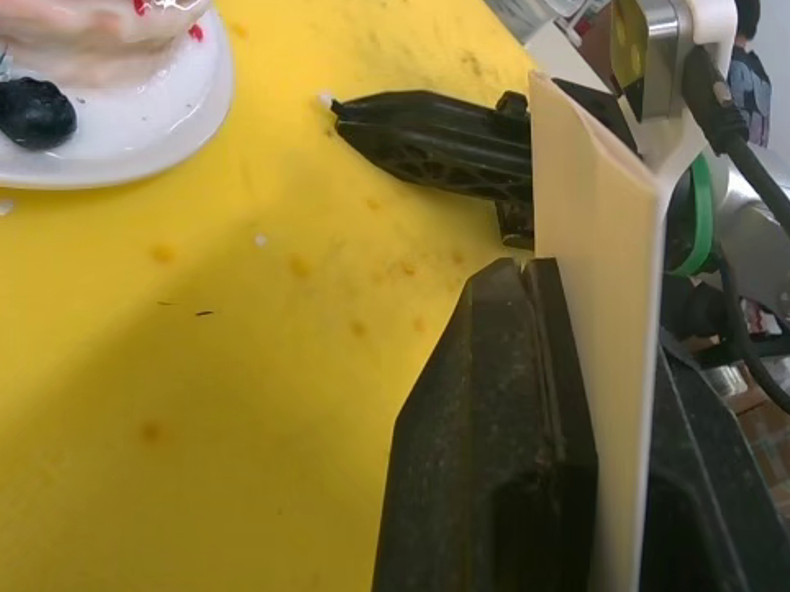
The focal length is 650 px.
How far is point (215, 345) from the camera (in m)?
0.140
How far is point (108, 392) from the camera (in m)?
0.118
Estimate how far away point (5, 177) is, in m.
0.115
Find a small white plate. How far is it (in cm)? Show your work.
Position in the image: (145, 128)
Edges: (85, 89), (128, 180)
Size in the image = sqrt((128 - 85)^2 + (180 - 89)^2) = 101 px
Physical size ≈ 2.1 cm
Distance from the camera = focal length * physical size / size in the image = 650 * 2.1 / 101 = 13.5 cm
